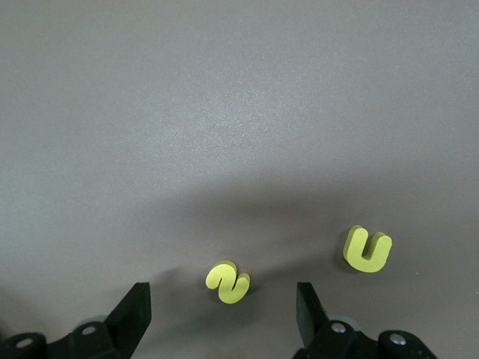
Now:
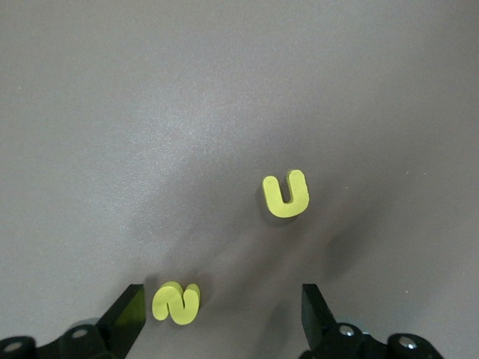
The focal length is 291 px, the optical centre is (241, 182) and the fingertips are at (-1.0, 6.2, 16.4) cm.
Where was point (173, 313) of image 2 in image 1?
[221, 289]
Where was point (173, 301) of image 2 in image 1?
[227, 279]
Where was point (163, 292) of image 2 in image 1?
[222, 267]
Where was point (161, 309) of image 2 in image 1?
[214, 281]
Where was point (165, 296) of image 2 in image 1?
[222, 271]
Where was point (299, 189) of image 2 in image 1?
[380, 253]
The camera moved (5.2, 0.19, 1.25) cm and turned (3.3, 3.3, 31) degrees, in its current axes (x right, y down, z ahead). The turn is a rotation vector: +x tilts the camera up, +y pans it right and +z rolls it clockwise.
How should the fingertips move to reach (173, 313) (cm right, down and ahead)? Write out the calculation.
Match in image 1: (221, 289)
Lens distortion: small
Without the rotation = (221, 289) rotated by (-3.3, -3.3, -31) degrees = (268, 307)
Disparity in x = 268 − 173 = 95 px
Pixels from centre = 268 − 241 = 27 px
Depth = (focal length × move right − pixels from centre × move ahead) ÷ disparity = (291 × 5.2 − 27 × 1.25) ÷ 95 = (1513.2 − 33.75) ÷ 95 = 1479.45 ÷ 95 = 15.6 cm
Right of the camera = (x − centre x) × depth ÷ focal length = (173 − 241) × 15.6 ÷ 291 = -3.6 cm
Down from the camera = (y − centre y) × depth ÷ focal length = (313 − 182) × 15.6 ÷ 291 = 7.0 cm
From the fingertips = (right, down, depth) − fingertips = (-3.6, 7.0, 15.6) − (-1.0, 6.2, 16.4) = (-2.6, 0.8, -0.8) cm
Is that point where the fingertips would close? maybe
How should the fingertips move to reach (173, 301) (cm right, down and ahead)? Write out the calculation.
Match in image 1: (227, 279)
Lens distortion: small
Without the rotation = (227, 279) rotated by (-3.3, -3.3, -31) degrees = (268, 295)
Disparity in x = 268 − 173 = 95 px
Pixels from centre = 268 − 241 = 27 px
Depth = (focal length × move right − pixels from centre × move ahead) ÷ disparity = (291 × 5.2 − 27 × 1.25) ÷ 95 = (1513.2 − 33.75) ÷ 95 = 1479.45 ÷ 95 = 15.6 cm
Right of the camera = (x − centre x) × depth ÷ focal length = (173 − 241) × 15.6 ÷ 291 = -3.6 cm
Down from the camera = (y − centre y) × depth ÷ focal length = (301 − 182) × 15.6 ÷ 291 = 6.4 cm
From the fingertips = (right, down, depth) − fingertips = (-3.6, 6.4, 15.6) − (-1.0, 6.2, 16.4) = (-2.6, 0.2, -0.8) cm
Is that point where the fingertips would close? maybe
